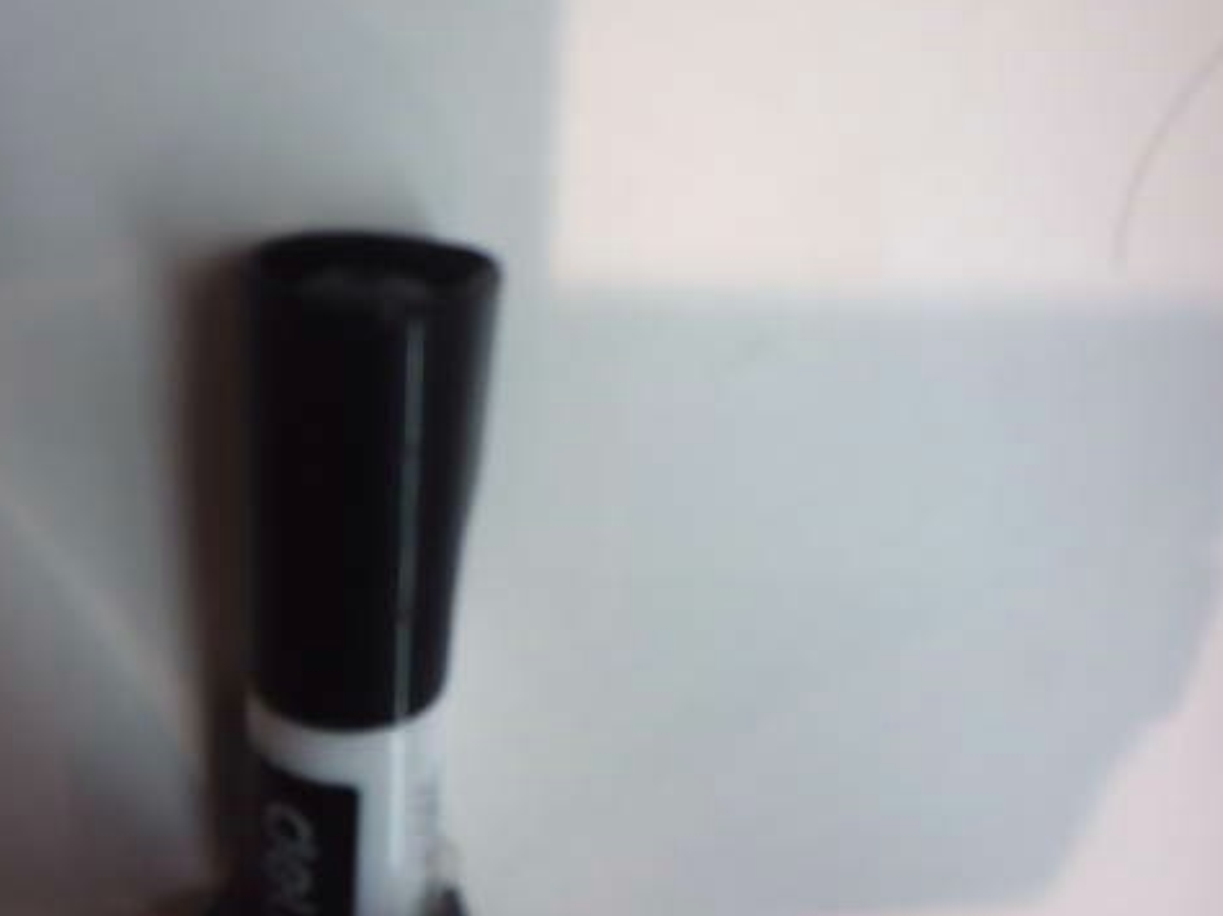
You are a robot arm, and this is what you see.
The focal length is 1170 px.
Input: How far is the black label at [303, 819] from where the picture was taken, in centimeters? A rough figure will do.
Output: About 8 centimeters.
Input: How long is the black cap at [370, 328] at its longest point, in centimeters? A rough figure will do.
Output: About 3 centimeters.
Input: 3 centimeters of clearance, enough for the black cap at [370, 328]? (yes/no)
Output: Yes.
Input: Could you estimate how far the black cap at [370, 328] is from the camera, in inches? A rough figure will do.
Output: About 3 inches.
